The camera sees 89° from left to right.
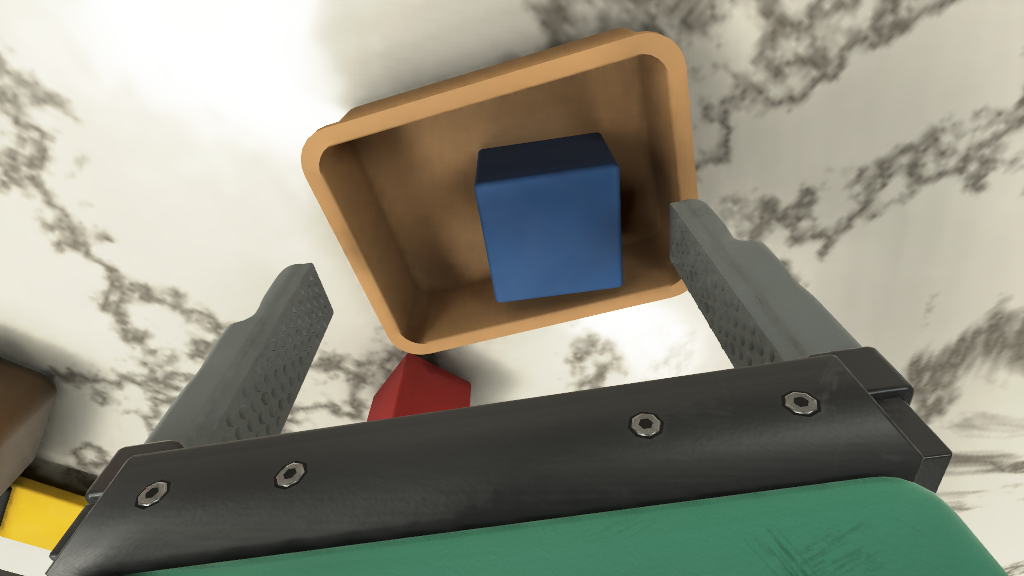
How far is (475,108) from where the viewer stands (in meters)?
0.203

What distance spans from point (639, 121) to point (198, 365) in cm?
25.0

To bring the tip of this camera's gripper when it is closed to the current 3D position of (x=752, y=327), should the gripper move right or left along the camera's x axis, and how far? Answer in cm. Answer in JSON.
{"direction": "right", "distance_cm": 5.5}

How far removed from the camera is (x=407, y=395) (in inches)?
9.72

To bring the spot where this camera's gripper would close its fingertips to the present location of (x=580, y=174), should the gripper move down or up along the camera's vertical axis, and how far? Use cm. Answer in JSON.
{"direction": "up", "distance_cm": 2.9}

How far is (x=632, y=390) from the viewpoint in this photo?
77mm

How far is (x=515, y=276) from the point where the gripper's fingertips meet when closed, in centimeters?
3.3

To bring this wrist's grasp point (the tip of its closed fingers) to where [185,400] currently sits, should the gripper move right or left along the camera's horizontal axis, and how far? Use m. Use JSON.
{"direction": "left", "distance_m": 0.065}

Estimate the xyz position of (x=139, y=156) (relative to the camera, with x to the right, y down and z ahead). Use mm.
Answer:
(-153, -54, 214)

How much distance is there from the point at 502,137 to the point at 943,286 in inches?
9.03

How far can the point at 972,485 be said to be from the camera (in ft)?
1.123

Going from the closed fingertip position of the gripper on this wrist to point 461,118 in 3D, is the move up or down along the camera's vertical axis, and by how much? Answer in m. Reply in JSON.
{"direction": "up", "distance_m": 0.058}

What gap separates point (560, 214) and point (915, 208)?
17.1cm

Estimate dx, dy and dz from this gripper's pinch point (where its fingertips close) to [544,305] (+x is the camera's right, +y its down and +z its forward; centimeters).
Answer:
(1.9, 1.6, 4.6)

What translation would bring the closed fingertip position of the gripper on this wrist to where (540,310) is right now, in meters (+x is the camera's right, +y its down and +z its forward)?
(0.017, 0.018, 0.044)

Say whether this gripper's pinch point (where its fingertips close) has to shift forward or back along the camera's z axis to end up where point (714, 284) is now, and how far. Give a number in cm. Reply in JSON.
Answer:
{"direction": "back", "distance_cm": 4.0}

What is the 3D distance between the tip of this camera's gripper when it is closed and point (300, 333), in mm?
60

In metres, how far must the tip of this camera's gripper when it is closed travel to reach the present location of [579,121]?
0.078

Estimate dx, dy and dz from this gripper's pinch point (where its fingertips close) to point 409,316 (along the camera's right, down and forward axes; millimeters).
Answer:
(-38, 21, 57)

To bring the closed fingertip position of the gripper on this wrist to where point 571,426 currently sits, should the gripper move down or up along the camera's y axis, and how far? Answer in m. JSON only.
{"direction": "down", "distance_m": 0.028}
